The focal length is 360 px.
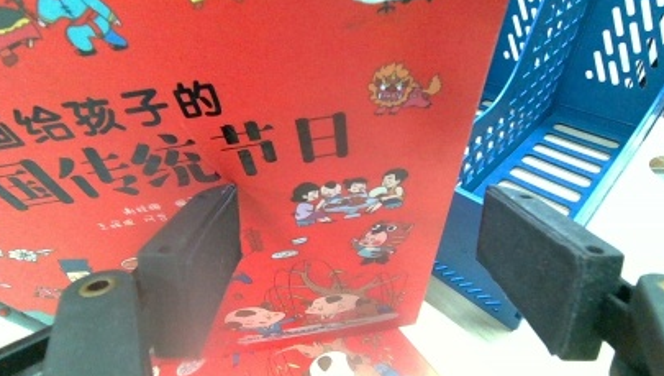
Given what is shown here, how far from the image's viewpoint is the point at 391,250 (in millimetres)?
147

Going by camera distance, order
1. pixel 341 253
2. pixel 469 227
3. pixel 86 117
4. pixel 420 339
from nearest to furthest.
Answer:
pixel 86 117
pixel 341 253
pixel 469 227
pixel 420 339

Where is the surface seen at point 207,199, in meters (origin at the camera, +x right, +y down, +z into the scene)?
(-0.029, 0.003, 0.082)

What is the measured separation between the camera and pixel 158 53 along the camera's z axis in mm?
75

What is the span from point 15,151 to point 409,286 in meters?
0.15

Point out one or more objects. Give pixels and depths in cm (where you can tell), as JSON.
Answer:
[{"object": "blue rack", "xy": [571, 127], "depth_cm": 37.2}, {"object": "tilted red book", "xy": [251, 151]}]

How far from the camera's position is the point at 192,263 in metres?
0.07

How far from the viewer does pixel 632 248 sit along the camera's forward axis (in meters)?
0.26

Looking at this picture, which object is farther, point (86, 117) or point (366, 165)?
point (366, 165)

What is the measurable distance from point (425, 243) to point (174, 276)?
0.11 metres

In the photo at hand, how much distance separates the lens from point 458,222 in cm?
20.7

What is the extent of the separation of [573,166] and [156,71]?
1.181ft

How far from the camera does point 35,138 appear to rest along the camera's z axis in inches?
3.41

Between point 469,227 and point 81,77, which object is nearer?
point 81,77

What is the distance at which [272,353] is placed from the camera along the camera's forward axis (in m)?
0.20

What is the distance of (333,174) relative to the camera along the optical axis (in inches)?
4.31

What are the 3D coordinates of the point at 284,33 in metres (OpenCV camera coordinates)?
(-0.009, -0.028, 0.065)
